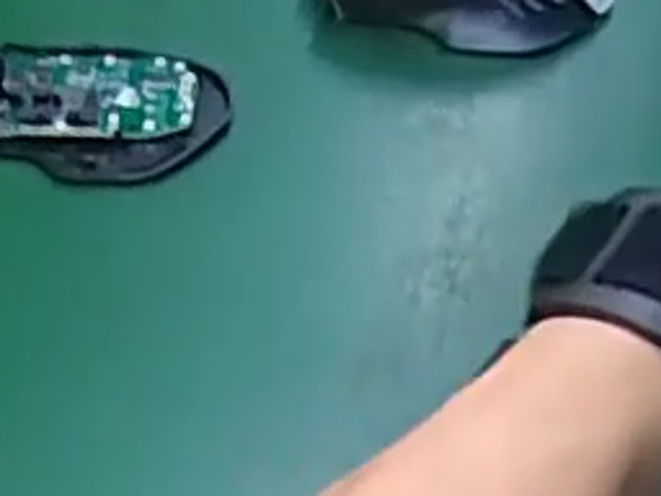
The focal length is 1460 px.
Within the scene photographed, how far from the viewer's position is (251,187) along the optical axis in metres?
0.518

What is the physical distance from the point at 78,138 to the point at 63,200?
0.024m

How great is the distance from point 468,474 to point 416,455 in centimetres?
1.0

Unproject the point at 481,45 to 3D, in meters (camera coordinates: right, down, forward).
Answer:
(0.056, -0.077, 0.569)

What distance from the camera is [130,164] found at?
51.8 centimetres

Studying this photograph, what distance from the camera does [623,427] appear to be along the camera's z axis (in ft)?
0.828

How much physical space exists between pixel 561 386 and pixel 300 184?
27.2 cm

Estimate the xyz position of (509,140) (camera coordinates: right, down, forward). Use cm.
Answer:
(6.5, -3.9, 54.9)

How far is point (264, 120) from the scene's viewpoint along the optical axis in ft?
1.767

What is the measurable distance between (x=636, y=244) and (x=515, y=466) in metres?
0.054

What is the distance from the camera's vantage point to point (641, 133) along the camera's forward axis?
566mm

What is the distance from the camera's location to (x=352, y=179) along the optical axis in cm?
52.8

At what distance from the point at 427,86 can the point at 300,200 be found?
79 millimetres

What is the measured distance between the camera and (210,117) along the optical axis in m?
0.534

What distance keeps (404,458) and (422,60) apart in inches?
13.32

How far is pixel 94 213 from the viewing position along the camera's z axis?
1.688ft

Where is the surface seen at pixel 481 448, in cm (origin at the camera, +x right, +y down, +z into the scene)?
(2.5, 3.3, 24.9)

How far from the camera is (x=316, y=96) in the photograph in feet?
1.813
